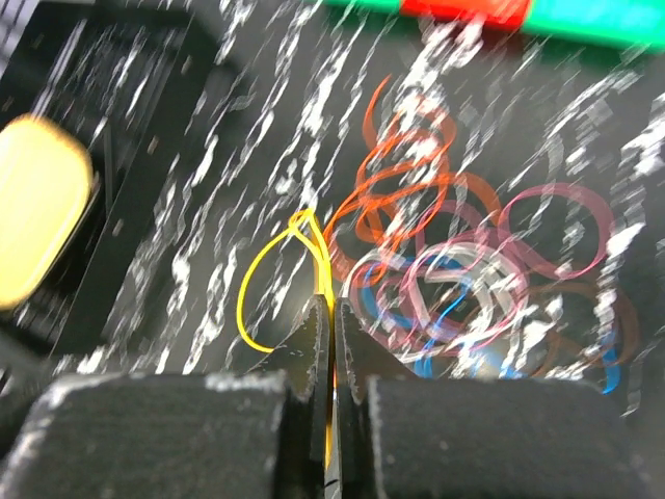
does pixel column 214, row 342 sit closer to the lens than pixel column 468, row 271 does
no

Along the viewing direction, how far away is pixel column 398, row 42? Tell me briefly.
437 mm from the camera.

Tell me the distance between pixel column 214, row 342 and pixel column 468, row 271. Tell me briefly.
Best guess: 270 mm.

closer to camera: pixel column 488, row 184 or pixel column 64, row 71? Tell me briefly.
pixel column 488, row 184

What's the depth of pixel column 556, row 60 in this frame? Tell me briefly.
388 mm.

